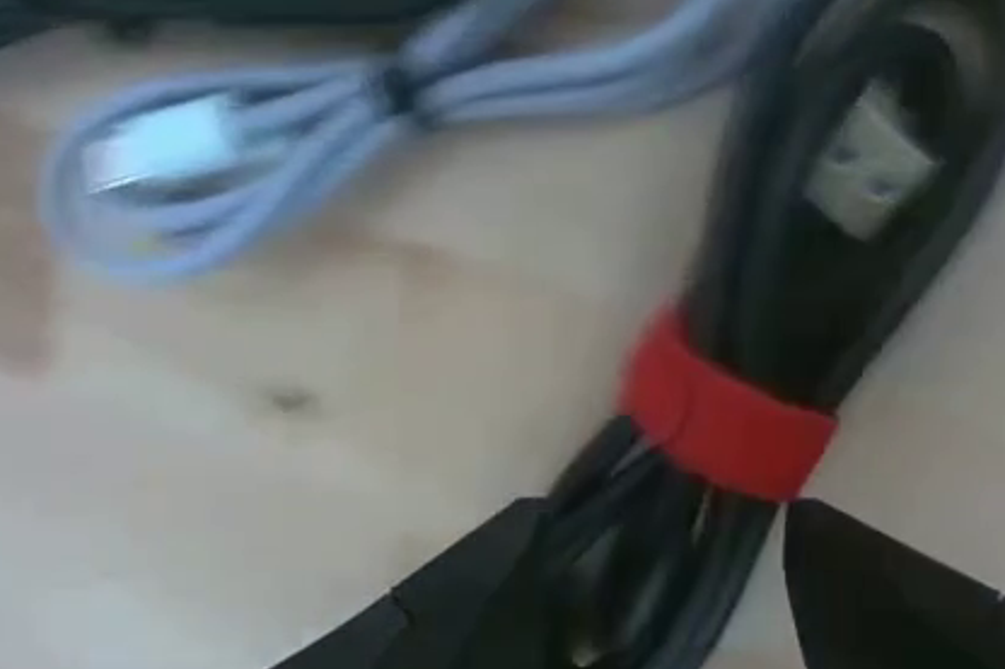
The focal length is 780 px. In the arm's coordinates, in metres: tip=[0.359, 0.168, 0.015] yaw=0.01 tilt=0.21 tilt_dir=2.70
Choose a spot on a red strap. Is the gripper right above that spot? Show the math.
Red strap: at (663, 399)
Spot straight below the gripper: (675, 505)
Offset right in the image ≈ -0.002 m
Offset up in the image ≈ 0.016 m
Image right, in the arm's axes = (cos(yaw), sin(yaw)) = (cos(0.01), sin(0.01)) = (1.000, 0.010)
Image up, in the arm's axes = (-sin(yaw), cos(yaw)) = (-0.010, 1.000)
Move = offset right × image right + offset up × image up = -0.002 × (1.000, 0.010) + 0.016 × (-0.010, 1.000) = (-0.002, 0.016) m
Goal = tip + move = (0.359, 0.168) + (-0.002, 0.016) = (0.357, 0.184) m
Distance to move = √((-0.002)² + 0.016²) = 0.016 m
Lined up (within 0.02 m)? 0.016 < 0.02, so yes
